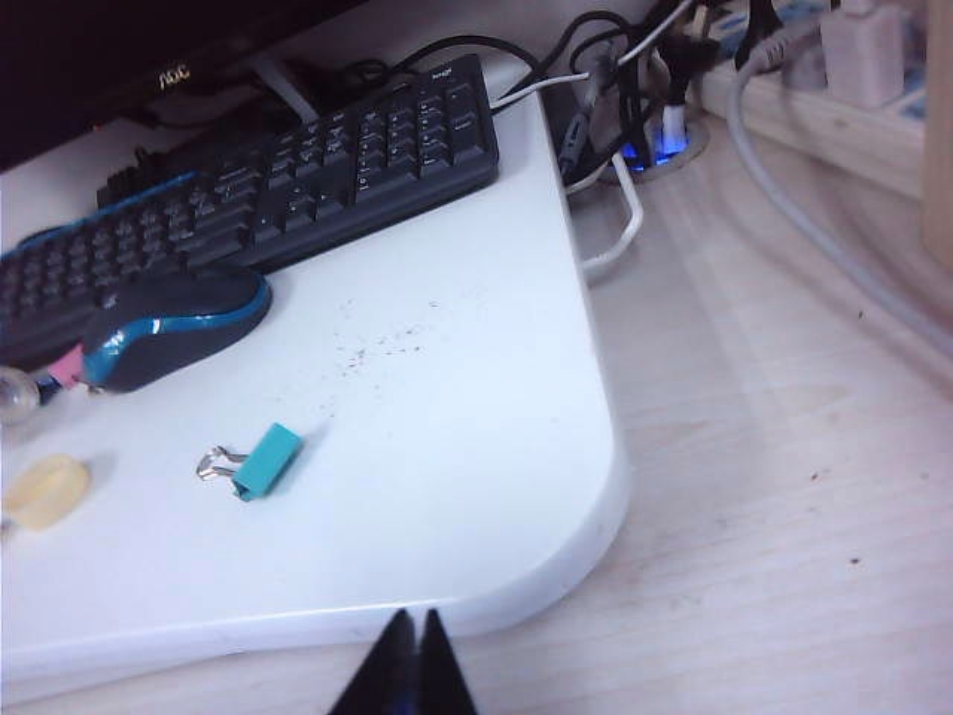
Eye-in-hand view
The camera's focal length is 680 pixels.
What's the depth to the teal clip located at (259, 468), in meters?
0.236 meters
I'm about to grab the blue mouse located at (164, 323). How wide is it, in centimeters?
4.8 centimeters
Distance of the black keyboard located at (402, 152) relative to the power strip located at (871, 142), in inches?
9.2 inches
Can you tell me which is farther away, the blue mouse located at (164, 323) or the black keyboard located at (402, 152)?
The black keyboard
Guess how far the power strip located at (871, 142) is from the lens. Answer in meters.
0.315 meters
